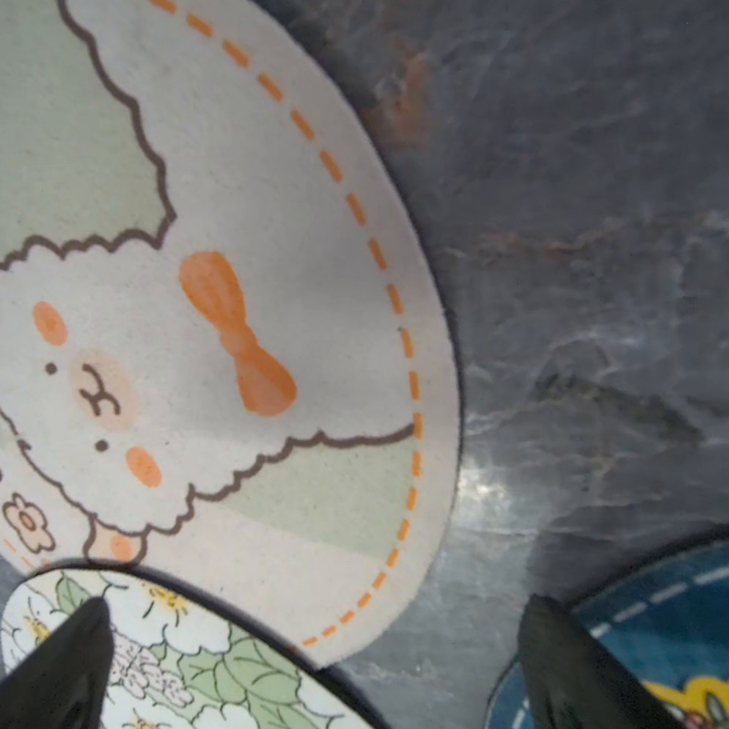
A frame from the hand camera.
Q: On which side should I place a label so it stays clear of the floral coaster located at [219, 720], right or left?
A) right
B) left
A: A
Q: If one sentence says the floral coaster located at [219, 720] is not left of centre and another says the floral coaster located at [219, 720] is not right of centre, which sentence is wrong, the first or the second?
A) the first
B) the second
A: A
